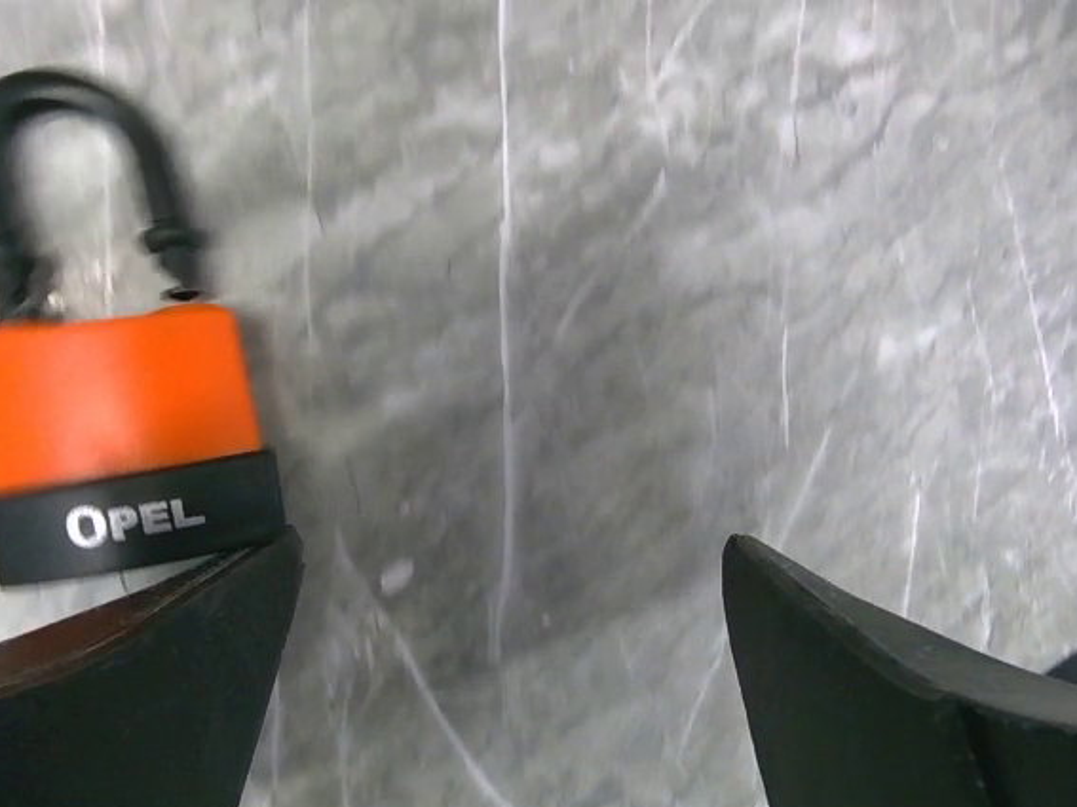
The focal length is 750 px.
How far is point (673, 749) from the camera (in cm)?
19.8
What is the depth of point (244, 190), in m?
0.141
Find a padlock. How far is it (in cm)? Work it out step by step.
Position in the image: (128, 460)
Edges: (57, 71), (139, 566)
Size in the image = √((139 - 57)² + (566 - 71)²) = 502 px
Real size ≈ 8.7 cm
Distance = focal length · real size / size in the image = 750 · 8.7 / 502 = 13.0 cm
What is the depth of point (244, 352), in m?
0.145
